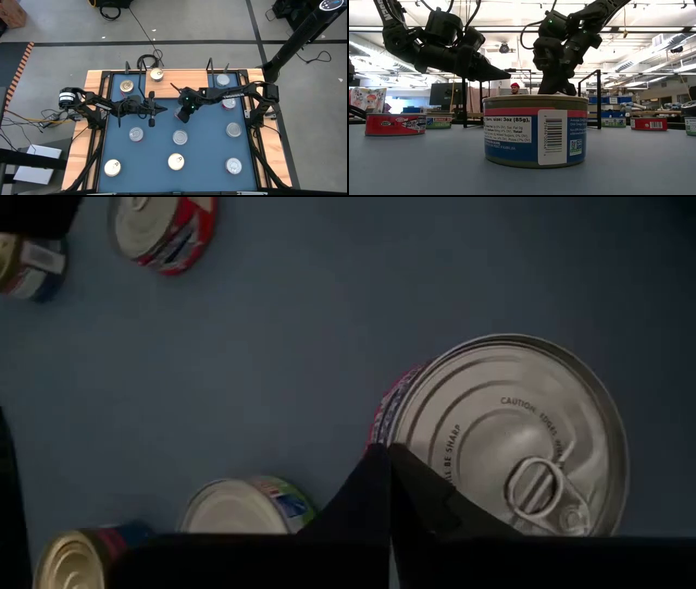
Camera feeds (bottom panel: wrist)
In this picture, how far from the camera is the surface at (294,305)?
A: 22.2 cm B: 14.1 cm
A
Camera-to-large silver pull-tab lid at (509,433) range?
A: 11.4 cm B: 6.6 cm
A
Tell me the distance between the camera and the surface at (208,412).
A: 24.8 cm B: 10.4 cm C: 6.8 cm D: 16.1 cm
A
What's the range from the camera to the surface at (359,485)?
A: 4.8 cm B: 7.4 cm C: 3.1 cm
B
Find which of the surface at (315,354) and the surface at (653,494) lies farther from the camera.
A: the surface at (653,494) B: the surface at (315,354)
B
